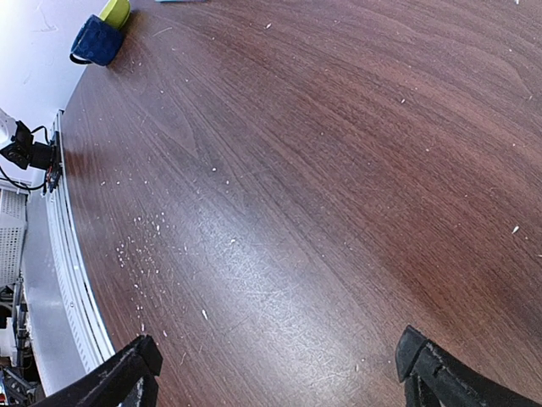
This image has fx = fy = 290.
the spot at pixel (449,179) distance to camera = 5.8 inches
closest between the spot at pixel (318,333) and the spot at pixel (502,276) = the spot at pixel (502,276)
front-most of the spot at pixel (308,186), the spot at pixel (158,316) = the spot at pixel (308,186)
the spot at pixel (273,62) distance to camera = 9.2 inches
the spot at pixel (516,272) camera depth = 4.6 inches
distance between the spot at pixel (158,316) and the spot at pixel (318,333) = 6.6 inches
